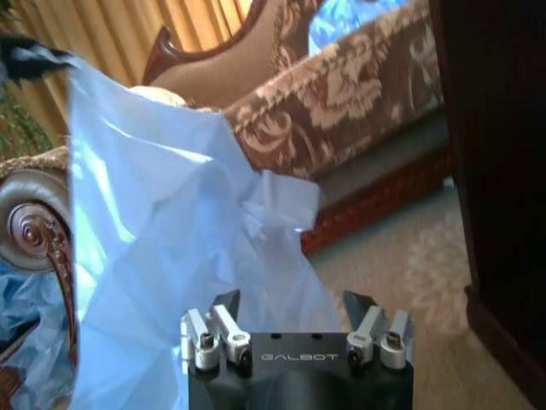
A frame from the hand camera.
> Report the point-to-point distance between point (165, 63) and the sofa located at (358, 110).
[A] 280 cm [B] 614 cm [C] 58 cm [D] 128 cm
D
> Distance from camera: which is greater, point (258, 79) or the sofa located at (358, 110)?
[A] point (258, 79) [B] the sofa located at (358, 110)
A
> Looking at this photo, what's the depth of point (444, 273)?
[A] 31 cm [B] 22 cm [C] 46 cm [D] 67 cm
D
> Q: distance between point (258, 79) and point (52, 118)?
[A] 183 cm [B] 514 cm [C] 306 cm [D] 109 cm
A
